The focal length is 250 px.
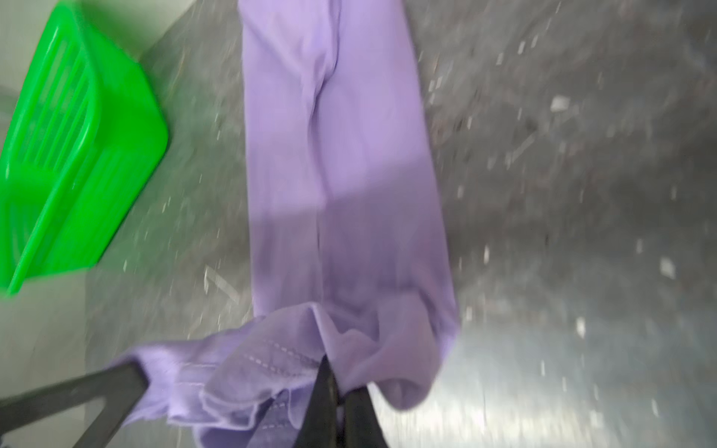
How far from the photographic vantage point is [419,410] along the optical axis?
0.185 m

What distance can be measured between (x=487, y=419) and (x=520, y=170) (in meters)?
0.157

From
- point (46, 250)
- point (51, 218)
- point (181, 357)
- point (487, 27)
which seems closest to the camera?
point (181, 357)

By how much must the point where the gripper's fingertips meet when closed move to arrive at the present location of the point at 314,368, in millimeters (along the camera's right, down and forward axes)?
(-11, 6, 12)

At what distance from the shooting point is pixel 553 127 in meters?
0.162

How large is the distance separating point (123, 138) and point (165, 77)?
138 millimetres

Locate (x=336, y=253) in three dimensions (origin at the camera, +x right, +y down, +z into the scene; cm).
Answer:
(-0.6, 2.4, 22.1)

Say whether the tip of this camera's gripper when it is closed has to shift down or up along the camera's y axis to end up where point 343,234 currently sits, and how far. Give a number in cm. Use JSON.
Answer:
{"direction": "up", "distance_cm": 4.2}

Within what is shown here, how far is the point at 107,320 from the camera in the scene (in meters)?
0.416

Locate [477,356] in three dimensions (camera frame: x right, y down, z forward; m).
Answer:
(0.092, 0.084, 0.171)

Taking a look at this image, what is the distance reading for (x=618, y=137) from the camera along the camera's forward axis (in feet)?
0.485

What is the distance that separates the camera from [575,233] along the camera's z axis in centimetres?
15.3

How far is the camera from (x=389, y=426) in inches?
7.63

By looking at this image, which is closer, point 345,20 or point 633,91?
point 633,91

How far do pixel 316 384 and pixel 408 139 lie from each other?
0.176m

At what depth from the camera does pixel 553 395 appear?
151 millimetres

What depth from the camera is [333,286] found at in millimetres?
218

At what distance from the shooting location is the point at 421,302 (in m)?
0.182

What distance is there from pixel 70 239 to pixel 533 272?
556mm

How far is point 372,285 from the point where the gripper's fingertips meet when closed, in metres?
0.111

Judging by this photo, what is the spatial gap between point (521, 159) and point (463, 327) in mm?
115

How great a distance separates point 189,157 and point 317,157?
0.707 ft

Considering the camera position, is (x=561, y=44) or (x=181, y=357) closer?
(x=181, y=357)

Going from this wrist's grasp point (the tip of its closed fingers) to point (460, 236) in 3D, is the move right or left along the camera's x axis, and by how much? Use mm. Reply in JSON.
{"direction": "right", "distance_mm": 86}

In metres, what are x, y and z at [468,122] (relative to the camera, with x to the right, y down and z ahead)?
(0.093, -0.071, 0.186)

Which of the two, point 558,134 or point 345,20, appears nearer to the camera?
point 558,134

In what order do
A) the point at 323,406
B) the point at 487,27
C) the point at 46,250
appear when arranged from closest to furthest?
the point at 323,406 → the point at 487,27 → the point at 46,250
